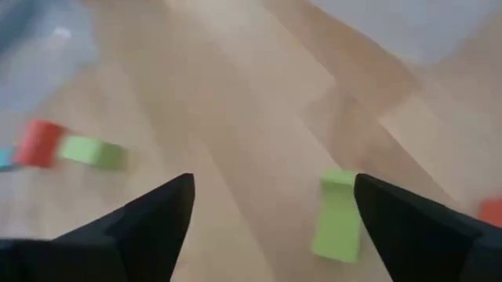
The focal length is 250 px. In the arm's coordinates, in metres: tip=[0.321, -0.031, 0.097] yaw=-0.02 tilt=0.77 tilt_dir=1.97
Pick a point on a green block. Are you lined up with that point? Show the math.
Green block: pixel (337, 224)
Spot straight below the gripper: (311, 200)
Gap right in the image ≈ 0.019 m
Gap up in the image ≈ -0.019 m
Image right, in the arm's axes = (cos(yaw), sin(yaw)) = (cos(-0.02), sin(-0.02)) = (1.000, -0.020)
Image up, in the arm's axes = (-sin(yaw), cos(yaw)) = (0.020, 1.000)
Move = gap right × image right + gap up × image up = 0.019 × (1.000, -0.020) + (-0.019) × (0.020, 1.000) = (0.019, -0.019) m
Target = tip + move = (0.321, -0.031) + (0.019, -0.019) = (0.340, -0.050) m
Length of the move = √(0.019² + (-0.019)²) = 0.027 m
Lined up (within 0.02 m)? 0.027 ≥ 0.02, so no
